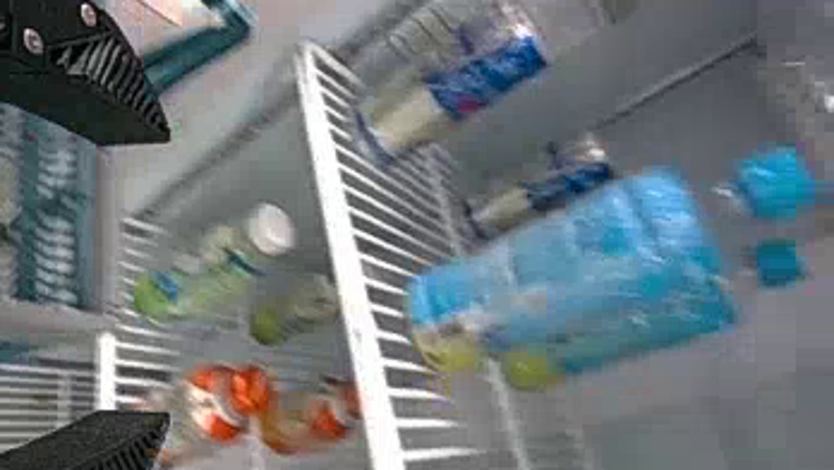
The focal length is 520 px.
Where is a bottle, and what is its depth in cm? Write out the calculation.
Location: (283, 317)
Edges: (286, 298), (303, 332)
Apparent size = √((303 − 286)² + (332 − 298)²) = 38 px
True size ≈ 4.4 cm
Depth = focal length × true size / apparent size = 520 × 4.4 / 38 = 60.2 cm
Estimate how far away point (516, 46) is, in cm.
31.3
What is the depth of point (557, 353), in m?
0.39
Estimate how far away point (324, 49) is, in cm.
39.9
